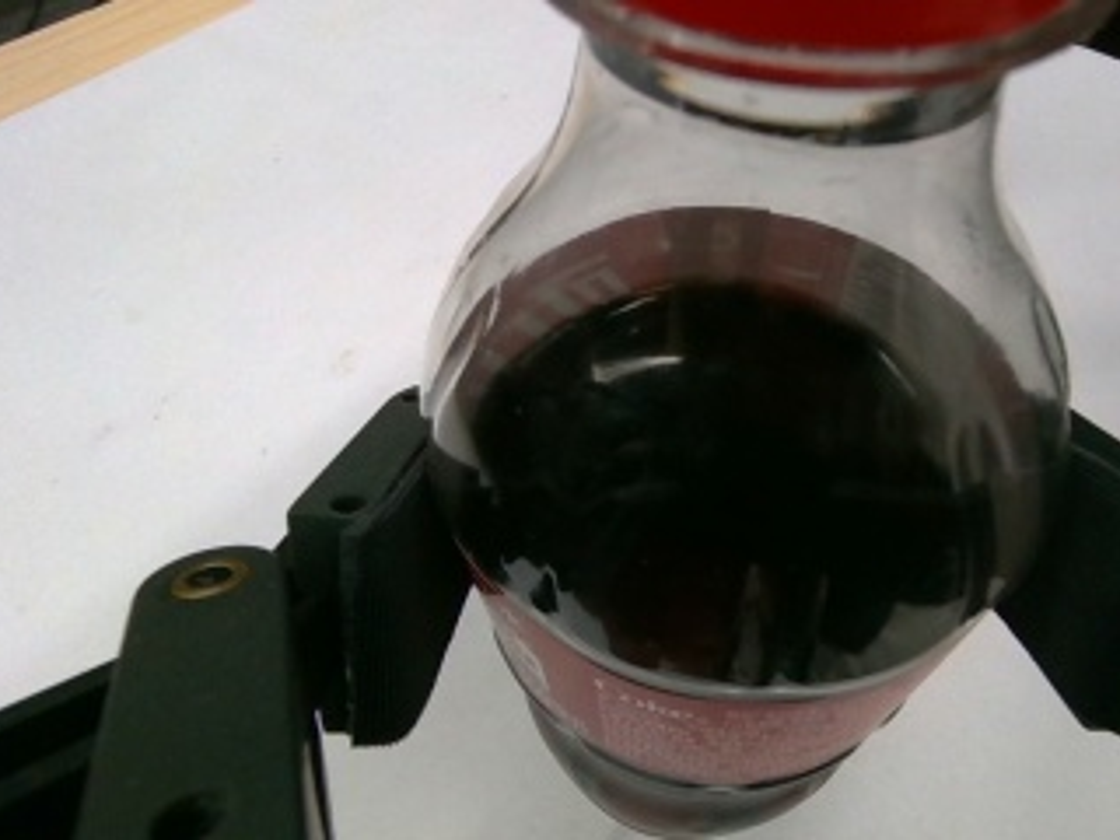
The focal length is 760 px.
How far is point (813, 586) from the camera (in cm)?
6.9
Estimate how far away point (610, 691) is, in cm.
7.8
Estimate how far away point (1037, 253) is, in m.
0.312
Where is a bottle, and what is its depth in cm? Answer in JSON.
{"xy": [747, 383], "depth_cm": 6.5}
